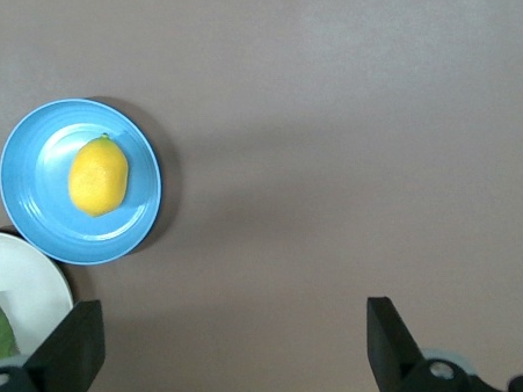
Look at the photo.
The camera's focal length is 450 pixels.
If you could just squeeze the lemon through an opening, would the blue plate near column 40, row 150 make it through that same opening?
no

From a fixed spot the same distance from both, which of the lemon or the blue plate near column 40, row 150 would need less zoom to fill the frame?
the blue plate

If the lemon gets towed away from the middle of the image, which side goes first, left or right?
left

